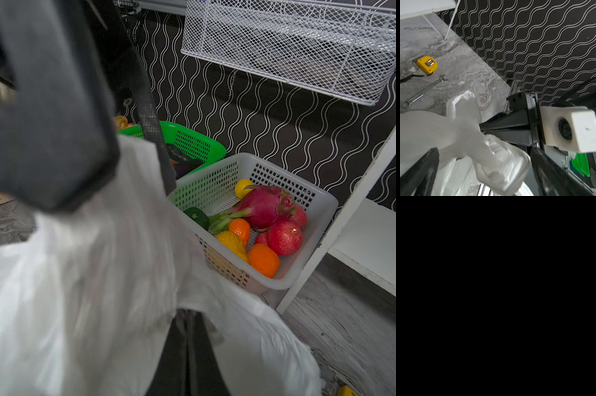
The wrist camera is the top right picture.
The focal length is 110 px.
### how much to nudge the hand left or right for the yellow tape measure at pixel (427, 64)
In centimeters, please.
Left 20.1 centimeters

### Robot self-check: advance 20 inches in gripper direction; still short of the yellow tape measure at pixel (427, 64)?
No

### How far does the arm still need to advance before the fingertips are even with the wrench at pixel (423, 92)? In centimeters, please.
27.0 centimeters

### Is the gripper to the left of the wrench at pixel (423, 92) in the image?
No

